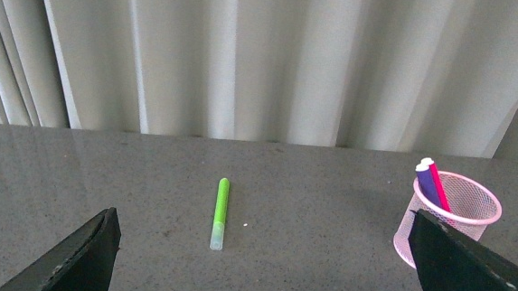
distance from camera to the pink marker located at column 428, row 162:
39.7 centimeters
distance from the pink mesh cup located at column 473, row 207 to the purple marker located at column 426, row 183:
8.2 centimeters
